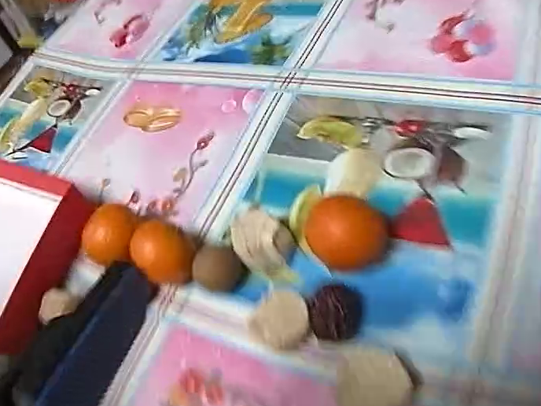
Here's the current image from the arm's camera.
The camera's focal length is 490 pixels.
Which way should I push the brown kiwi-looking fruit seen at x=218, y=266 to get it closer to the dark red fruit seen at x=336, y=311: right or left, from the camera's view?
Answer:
right
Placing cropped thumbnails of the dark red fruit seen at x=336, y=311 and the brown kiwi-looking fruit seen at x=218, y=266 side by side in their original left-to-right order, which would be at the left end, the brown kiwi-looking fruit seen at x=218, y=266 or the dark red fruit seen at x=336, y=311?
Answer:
the brown kiwi-looking fruit
